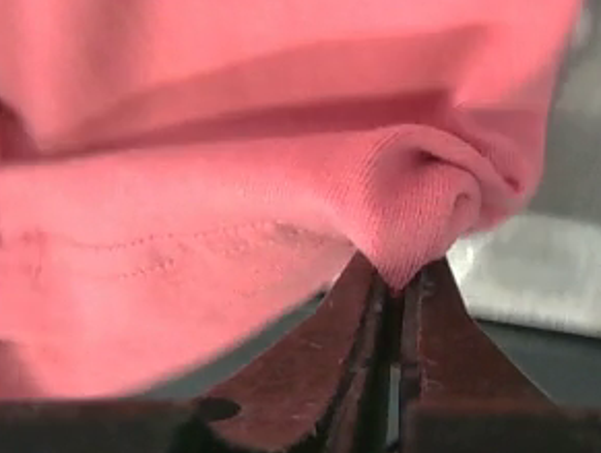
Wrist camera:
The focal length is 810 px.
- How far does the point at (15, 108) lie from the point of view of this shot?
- approximately 7.2 inches
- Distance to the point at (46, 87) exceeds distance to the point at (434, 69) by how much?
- approximately 1.6 inches
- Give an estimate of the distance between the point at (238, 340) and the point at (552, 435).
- approximately 5.9 inches
